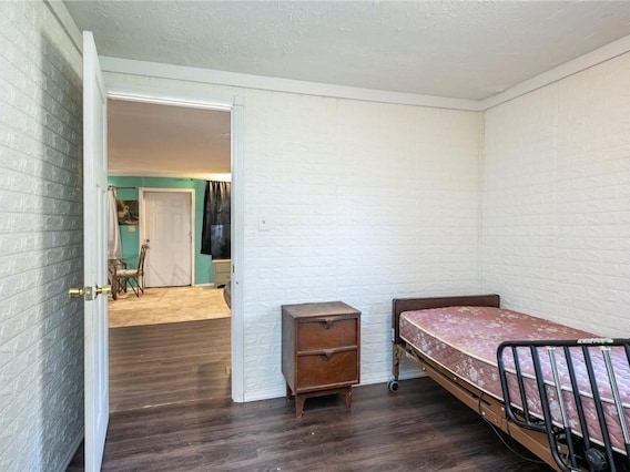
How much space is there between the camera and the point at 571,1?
1.71m

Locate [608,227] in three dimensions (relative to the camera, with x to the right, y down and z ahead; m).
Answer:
(1.75, -0.05, 2.14)

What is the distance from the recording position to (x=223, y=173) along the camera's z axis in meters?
7.08

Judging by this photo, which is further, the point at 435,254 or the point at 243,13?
the point at 435,254

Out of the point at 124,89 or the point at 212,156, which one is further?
the point at 212,156

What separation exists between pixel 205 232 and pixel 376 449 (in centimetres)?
635

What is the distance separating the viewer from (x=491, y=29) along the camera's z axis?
196 cm

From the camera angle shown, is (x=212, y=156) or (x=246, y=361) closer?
(x=246, y=361)

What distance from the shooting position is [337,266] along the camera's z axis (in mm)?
2882

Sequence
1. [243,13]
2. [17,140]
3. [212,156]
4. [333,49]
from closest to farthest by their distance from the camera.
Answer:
1. [17,140]
2. [243,13]
3. [333,49]
4. [212,156]

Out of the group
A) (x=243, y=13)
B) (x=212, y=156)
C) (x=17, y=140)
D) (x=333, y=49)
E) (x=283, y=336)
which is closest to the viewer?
(x=17, y=140)

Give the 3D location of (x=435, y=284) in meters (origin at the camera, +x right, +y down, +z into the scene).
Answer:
(1.03, 0.41, 3.10)

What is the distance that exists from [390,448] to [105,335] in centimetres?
178

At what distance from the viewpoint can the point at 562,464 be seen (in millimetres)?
1356

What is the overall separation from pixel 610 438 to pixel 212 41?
261cm

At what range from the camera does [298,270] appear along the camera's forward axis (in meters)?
2.80

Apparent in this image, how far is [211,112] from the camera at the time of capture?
132 inches

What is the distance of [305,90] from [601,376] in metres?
2.43

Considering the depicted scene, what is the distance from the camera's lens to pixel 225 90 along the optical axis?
8.64ft

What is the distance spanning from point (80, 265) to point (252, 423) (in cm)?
141

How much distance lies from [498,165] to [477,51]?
3.58 feet

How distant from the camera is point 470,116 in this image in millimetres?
3159

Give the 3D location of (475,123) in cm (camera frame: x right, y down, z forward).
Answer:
(140, -98, 317)
